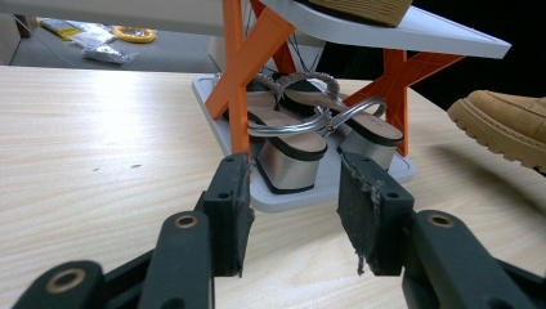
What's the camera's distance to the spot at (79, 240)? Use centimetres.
20 centimetres, roughly.
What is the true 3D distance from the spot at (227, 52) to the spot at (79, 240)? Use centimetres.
Approximately 20 centimetres.
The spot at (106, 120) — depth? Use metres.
Approximately 0.31 metres.
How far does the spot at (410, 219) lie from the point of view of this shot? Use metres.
0.07 metres or so.
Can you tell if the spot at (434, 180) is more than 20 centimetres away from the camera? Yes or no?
Yes
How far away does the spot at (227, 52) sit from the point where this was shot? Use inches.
Roughly 11 inches.
